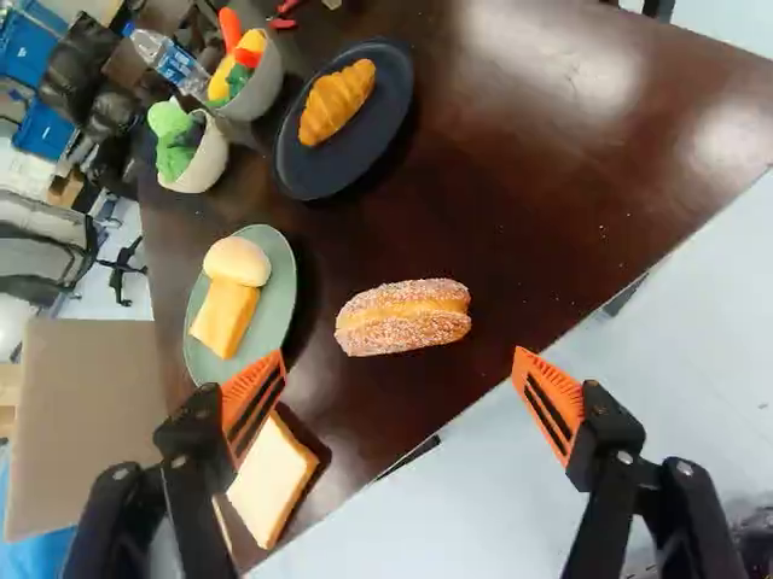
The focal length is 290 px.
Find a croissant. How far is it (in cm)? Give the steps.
Pixel: (338, 101)
Edge pixels: (298, 133), (371, 60)
Span in the image = √((371 - 298)² + (133 - 60)²) = 103 px
True span ≈ 13.6 cm
Distance from the camera = focal length · true span / span in the image = 290 · 13.6 / 103 = 38.3 cm
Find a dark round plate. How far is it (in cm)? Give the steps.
Pixel: (318, 179)
Edge pixels: (290, 194), (397, 44)
Span in the image = √((397 - 290)² + (194 - 44)²) = 184 px
True span ≈ 24.6 cm
Distance from the camera = focal length · true span / span in the image = 290 · 24.6 / 184 = 38.8 cm
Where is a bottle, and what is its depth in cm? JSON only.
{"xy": [168, 58], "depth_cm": 50.9}
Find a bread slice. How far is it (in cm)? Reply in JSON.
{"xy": [274, 479], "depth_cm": 29.7}
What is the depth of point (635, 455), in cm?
10.8
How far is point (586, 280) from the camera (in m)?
0.224
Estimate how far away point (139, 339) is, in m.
0.765
